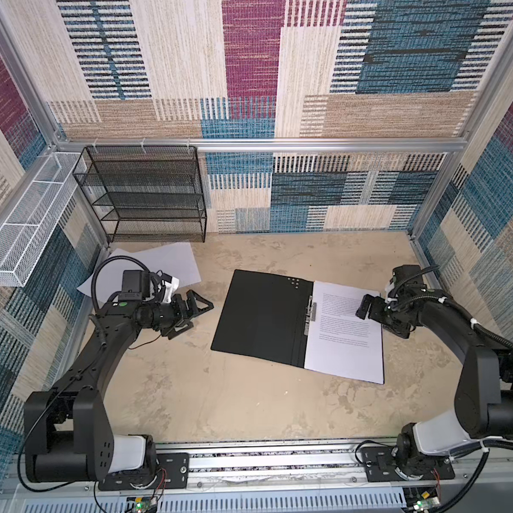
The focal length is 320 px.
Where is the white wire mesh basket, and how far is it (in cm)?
(10, 260), 71.2 cm
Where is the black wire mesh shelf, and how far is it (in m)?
(137, 199), 1.138 m
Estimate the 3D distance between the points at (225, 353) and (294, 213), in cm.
58.0
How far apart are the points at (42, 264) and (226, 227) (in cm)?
61.6
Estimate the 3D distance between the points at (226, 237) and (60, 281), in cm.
57.6
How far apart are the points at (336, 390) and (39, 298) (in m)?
0.840
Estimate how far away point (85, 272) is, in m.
1.137
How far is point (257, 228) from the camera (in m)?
1.254
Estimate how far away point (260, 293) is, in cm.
107.0
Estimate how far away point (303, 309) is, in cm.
102.1
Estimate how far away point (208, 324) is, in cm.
99.7
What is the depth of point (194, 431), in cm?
80.7
